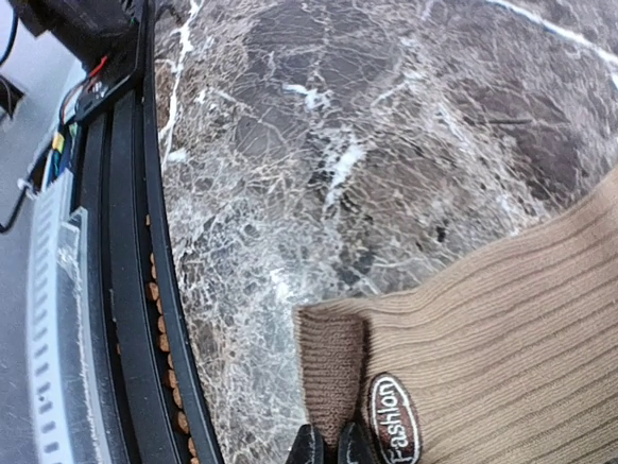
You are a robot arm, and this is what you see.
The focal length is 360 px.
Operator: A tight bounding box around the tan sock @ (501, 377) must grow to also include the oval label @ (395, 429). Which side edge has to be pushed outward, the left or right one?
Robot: left
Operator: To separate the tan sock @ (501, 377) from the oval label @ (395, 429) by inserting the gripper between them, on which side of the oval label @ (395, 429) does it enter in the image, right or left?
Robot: right
